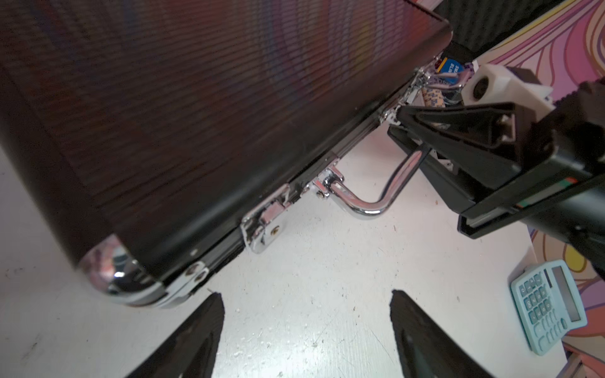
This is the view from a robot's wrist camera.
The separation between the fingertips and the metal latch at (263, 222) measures 1.5 inches.
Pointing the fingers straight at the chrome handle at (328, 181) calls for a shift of 0.6 inches right and 1.3 inches up.
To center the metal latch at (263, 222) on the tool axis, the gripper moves 0.7 inches left and 1.2 inches up.
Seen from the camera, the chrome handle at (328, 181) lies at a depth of 4.9 inches.
